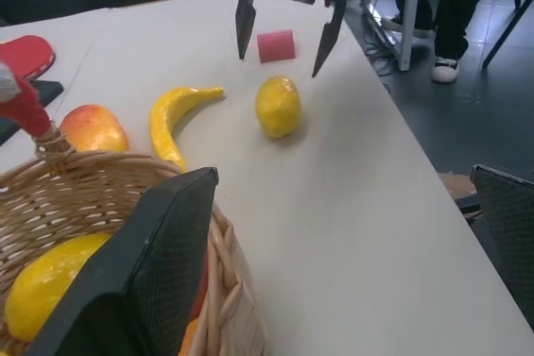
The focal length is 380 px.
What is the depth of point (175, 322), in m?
0.071
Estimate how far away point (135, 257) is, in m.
0.060
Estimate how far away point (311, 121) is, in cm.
41.2
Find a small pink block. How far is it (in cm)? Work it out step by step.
Position in the image: (277, 45)
Endpoints: (258, 48), (294, 43)
Apparent span = sqrt((294 - 258)**2 + (48 - 43)**2) = 36 px
Physical span ~ 4.6 cm
Distance from the camera = focal length * physical span / apparent span = 380 * 4.6 / 36 = 48.6 cm
